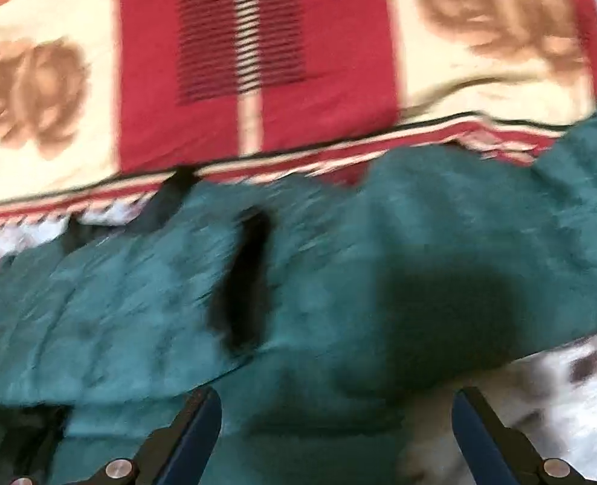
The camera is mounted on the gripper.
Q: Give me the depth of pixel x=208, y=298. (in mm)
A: 193 millimeters
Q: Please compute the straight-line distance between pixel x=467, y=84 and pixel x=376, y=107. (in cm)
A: 8.8 centimeters
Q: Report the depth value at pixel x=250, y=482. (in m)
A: 0.136 meters
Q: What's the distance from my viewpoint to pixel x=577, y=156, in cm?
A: 22.3 centimeters
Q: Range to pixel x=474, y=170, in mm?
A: 228 millimeters
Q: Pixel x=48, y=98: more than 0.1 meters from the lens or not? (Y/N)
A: Y
